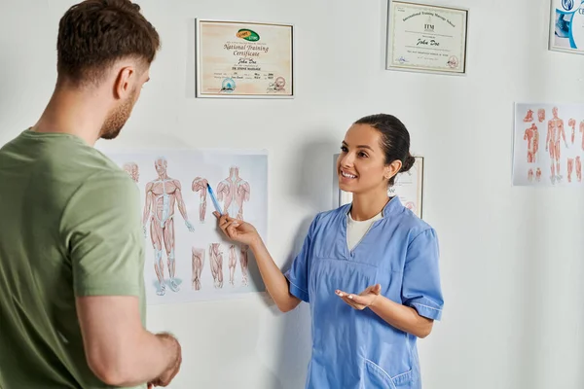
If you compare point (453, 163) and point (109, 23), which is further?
point (453, 163)

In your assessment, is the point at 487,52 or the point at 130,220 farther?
the point at 487,52

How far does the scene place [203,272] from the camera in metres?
1.53

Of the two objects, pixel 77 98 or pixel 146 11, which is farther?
pixel 146 11

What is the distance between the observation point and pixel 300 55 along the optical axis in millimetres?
1579

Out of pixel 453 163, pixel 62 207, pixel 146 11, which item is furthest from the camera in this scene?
pixel 453 163

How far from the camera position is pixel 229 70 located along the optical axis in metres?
1.51

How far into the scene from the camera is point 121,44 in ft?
3.02

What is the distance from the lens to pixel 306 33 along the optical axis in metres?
1.58

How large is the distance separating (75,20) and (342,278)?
853 mm

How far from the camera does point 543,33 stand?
1883 millimetres

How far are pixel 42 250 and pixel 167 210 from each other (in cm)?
62

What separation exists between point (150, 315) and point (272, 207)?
40 centimetres

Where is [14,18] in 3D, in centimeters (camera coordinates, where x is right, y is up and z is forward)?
(-60, 38, 133)

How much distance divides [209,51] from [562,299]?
134 cm

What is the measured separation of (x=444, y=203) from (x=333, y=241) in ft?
1.43

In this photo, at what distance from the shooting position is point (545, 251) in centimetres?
194

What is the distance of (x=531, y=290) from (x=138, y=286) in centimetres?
143

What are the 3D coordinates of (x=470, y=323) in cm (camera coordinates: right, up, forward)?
(53, -38, 185)

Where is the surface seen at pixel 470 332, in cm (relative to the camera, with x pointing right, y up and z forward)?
(53, -41, 185)

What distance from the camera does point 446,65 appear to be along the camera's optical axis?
1.76 m

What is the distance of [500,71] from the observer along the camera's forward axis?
184 centimetres

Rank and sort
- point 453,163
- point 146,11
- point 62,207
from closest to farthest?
1. point 62,207
2. point 146,11
3. point 453,163
